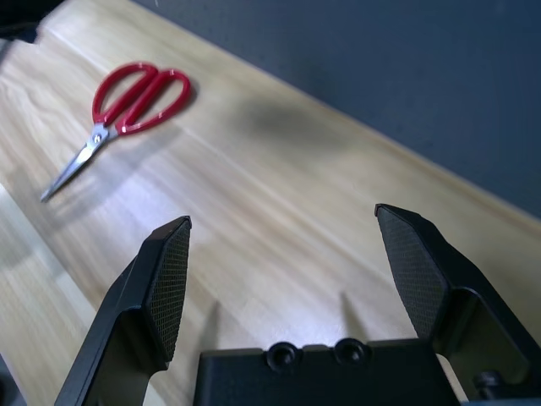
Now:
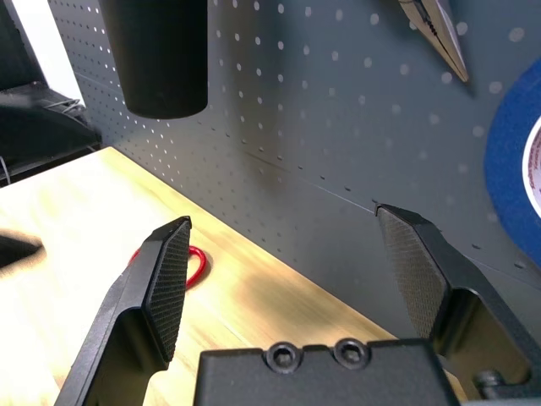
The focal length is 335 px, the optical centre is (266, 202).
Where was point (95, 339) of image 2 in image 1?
on the gripper
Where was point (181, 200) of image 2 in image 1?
[160, 25]
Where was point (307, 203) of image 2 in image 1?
out of view
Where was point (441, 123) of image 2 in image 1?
out of view
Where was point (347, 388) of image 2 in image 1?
on the gripper
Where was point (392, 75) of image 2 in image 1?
out of view
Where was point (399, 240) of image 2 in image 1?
on the gripper
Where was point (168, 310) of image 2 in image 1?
on the gripper
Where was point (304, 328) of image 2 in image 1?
[312, 159]
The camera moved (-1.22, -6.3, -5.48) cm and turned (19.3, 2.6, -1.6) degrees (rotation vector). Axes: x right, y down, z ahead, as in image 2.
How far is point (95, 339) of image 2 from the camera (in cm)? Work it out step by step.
In image 1: it moves with the camera, so can't triangulate
Depth: about 7.2 cm
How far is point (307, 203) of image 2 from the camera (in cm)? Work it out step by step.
In image 1: out of view, so can't triangulate
Depth: about 29.3 cm
